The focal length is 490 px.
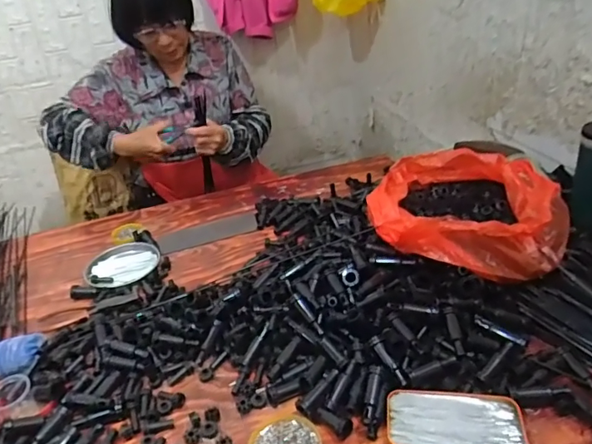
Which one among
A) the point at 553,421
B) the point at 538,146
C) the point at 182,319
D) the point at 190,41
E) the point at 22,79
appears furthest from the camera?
the point at 22,79

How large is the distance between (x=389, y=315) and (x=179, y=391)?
0.986 feet

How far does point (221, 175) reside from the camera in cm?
139.6

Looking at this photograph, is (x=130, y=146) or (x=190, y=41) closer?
(x=130, y=146)

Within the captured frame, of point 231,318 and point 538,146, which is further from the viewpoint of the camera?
point 538,146

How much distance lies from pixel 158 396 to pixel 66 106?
876mm

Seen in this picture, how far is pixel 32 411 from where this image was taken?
0.646 m

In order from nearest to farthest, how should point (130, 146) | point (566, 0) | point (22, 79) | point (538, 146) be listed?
point (566, 0)
point (538, 146)
point (130, 146)
point (22, 79)

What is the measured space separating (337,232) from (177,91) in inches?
28.40

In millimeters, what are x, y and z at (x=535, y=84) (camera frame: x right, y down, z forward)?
(483, -278, 1016)

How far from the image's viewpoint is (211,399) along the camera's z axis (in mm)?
644

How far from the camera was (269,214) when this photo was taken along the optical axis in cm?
101.5

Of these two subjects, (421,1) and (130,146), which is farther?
(421,1)

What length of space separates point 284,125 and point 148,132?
0.930 m

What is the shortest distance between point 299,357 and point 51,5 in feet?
5.024

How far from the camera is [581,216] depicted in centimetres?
88.6

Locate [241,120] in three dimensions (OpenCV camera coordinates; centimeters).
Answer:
(-15.6, -28.9, 140.8)

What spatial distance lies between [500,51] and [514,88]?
3.63 inches

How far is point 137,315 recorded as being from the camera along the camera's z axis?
2.438ft

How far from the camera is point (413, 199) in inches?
33.88

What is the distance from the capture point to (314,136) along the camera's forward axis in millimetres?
2127

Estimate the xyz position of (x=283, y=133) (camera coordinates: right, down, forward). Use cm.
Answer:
(-5.2, -37.2, 208.0)

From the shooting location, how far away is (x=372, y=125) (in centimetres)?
190.4
